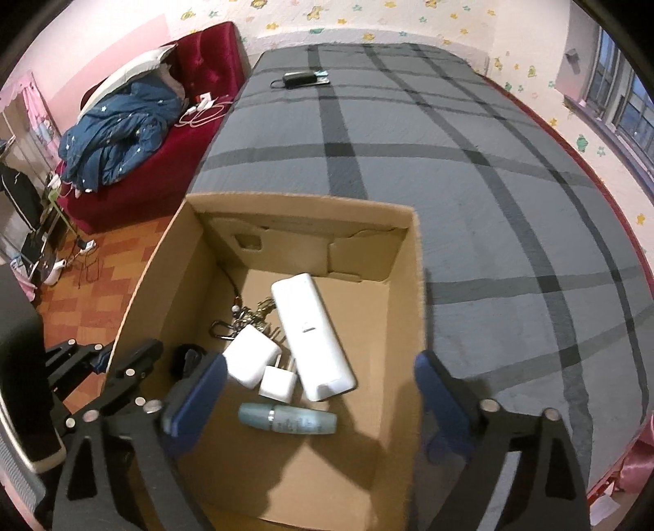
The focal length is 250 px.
(1) Is the long white remote narrow enough to grasp if the fingers open to 2.3 inches?
A) No
B) Yes
Solution: B) Yes
(2) Take the cardboard box located at (348, 480) as the reference point: in the frame, is the long white remote up or down from it?
A) up
B) down
Solution: A) up
(3) The cardboard box located at (348, 480) doesn't move. Which direction in the frame, up or down, does the white charger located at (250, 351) have to travel to reach it?
A) up
B) down
Solution: B) down
